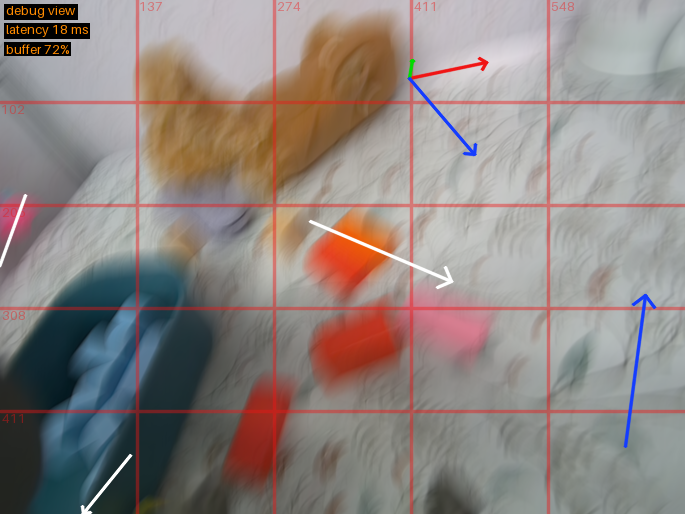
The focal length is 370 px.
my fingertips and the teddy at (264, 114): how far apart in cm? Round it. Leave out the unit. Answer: 36
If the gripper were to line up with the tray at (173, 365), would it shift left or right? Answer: left
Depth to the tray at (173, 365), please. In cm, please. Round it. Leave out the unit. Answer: 28
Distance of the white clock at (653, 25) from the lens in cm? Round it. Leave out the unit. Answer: 32
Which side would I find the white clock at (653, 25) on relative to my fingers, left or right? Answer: right
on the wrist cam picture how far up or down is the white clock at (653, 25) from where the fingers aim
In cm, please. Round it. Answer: up 13
